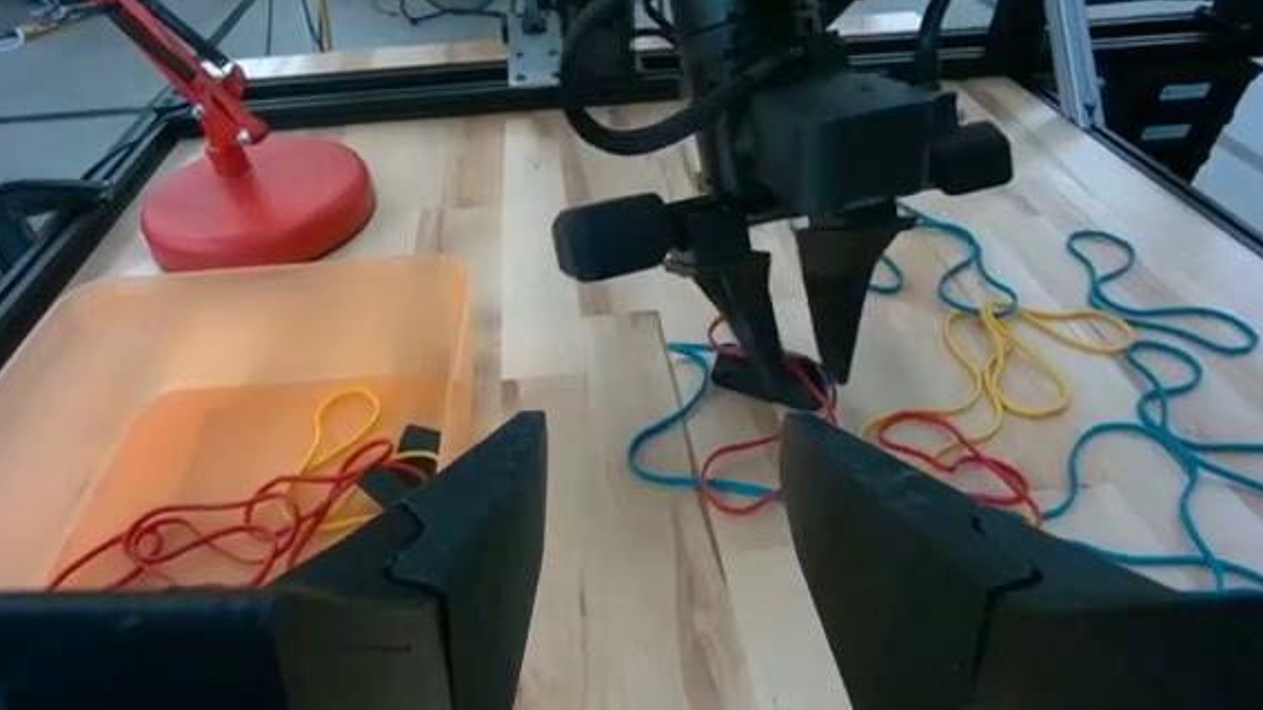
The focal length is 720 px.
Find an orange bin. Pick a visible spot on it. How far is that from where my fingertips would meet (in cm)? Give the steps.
Where the fingertips would meet: at (668, 443), depth ~ 11.0 cm
Orange bin: at (143, 411), depth ~ 35.5 cm
Ahead = object depth - fingertip depth = 35.5 - 11.0 = 24.5 cm
Right of the fingertips ~ -23.8 cm
Down from the fingertips ~ 2.8 cm
Distance = sqrt(ahead**2 + right**2 + down**2) = sqrt(24.5**2 + (-23.8)**2 + 2.8**2) = 34.3 cm
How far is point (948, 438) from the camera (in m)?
0.33
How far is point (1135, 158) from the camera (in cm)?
51.8
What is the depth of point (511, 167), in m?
0.54
